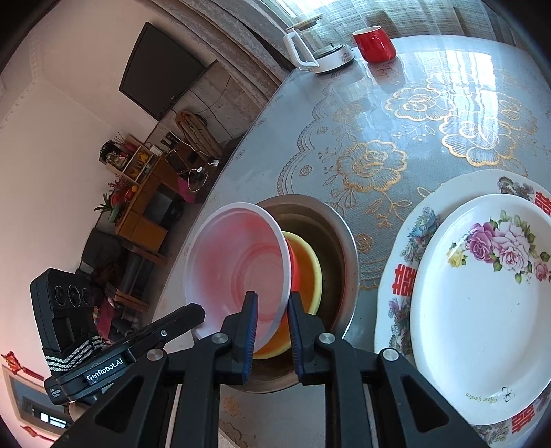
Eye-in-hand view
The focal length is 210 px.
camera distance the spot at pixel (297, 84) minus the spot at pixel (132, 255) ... -1.75 meters
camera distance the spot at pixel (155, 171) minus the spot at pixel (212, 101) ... 0.97 meters
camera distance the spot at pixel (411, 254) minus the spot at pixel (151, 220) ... -2.45 meters
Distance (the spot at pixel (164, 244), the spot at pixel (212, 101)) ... 2.03 meters
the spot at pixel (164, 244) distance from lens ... 2.67 meters
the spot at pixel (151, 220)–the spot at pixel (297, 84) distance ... 2.70 meters
